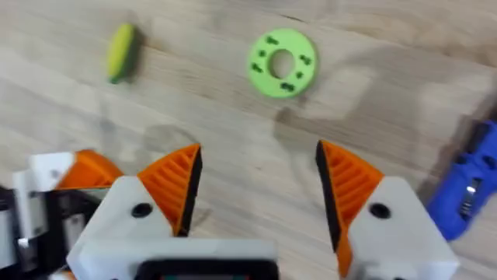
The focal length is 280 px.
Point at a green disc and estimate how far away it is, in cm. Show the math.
Location: (285, 39)
Endpoints: (248, 63), (316, 63)
Span in pixels = 316 − 248 = 68 px
Actual span ≈ 8.8 cm
Depth = focal length × actual span / span in pixels = 280 × 8.8 / 68 = 36.2 cm
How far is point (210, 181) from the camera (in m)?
0.447
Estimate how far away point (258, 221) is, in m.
0.436
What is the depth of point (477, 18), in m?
0.311
